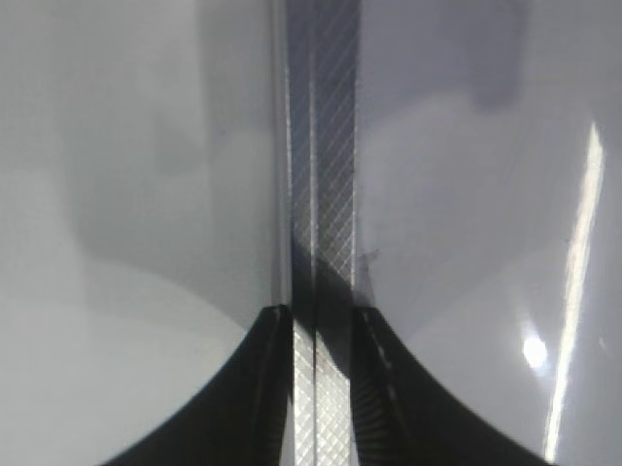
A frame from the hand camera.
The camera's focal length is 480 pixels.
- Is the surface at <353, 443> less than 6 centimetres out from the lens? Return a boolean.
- False
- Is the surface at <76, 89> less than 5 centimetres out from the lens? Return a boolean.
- False
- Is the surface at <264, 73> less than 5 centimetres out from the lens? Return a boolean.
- False
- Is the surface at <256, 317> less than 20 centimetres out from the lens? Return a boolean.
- True
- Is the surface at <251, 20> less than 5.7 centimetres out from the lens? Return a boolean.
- False
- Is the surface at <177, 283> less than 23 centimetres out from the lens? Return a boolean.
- True
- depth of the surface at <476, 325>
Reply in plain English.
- From the lens, the surface at <476, 325> is about 14.1 centimetres away.
